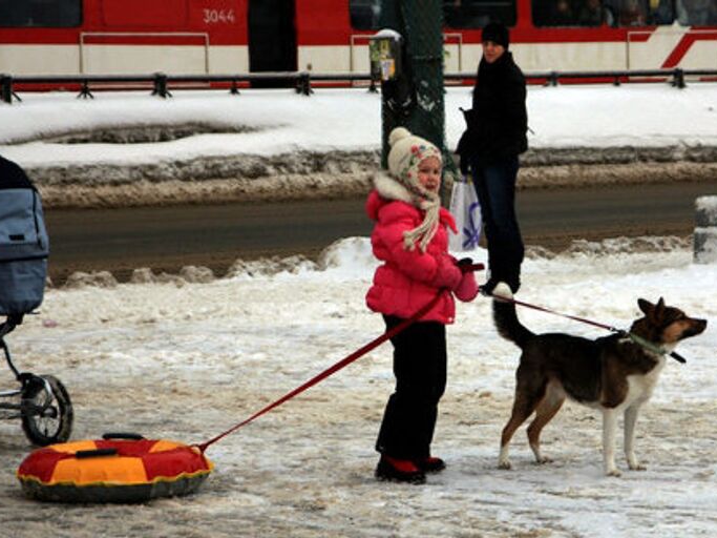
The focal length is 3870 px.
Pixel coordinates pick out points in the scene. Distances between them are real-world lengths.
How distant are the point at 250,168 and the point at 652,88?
16.3m

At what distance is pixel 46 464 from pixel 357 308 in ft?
42.5

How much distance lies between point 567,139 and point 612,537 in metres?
47.5

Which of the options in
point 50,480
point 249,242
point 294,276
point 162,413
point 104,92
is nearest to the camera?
point 50,480

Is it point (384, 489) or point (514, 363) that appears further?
point (514, 363)

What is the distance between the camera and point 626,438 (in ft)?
55.4

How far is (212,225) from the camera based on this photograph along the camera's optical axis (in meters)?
43.2

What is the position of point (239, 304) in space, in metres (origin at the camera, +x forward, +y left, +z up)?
(29.47, 0.90, -0.27)

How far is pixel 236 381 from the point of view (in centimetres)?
2262

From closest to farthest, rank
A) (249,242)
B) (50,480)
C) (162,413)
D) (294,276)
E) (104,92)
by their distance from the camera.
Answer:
1. (50,480)
2. (162,413)
3. (294,276)
4. (249,242)
5. (104,92)

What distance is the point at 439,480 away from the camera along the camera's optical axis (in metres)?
16.6

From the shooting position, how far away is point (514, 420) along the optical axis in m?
17.1

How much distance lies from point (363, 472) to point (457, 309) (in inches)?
433

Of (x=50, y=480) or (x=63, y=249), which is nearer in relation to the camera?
(x=50, y=480)

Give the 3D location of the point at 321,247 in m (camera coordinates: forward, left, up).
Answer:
(39.34, 0.37, 0.22)

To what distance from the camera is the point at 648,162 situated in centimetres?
6045

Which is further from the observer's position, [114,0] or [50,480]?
[114,0]

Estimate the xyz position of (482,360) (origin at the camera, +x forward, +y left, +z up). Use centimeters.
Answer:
(2363, -76, -56)

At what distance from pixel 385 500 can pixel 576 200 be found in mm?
33665

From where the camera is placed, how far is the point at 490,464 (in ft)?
57.0

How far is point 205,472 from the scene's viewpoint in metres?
16.0

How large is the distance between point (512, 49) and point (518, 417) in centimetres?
5154

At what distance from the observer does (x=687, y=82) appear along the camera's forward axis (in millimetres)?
71022
